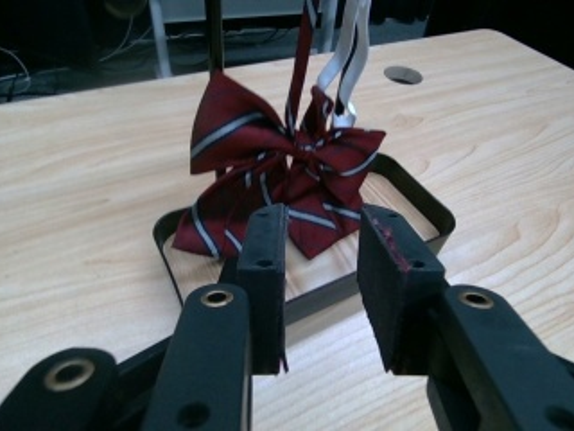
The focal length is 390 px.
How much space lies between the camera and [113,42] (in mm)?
1774

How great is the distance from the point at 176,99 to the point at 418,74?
30.2cm

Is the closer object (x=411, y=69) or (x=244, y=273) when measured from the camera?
(x=244, y=273)

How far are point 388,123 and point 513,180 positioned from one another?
0.13 metres

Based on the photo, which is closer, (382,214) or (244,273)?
(244,273)

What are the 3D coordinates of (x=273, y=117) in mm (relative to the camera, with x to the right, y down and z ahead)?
(-8, -55, 221)

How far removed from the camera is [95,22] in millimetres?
1680

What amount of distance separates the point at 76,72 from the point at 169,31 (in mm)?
496

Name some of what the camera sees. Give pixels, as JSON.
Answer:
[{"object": "dark red bow tie", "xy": [286, 169]}]

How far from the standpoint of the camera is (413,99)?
0.45m

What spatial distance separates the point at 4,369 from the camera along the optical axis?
0.22 m

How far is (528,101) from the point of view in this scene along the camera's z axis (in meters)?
0.47

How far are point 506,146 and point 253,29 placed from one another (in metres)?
1.92

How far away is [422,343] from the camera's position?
7.9 cm

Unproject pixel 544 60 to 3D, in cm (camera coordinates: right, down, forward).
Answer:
(37.0, -22.3, 55.6)

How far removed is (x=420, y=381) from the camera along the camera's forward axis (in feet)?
0.75

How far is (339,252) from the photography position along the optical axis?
279 millimetres

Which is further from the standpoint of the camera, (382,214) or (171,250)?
(171,250)
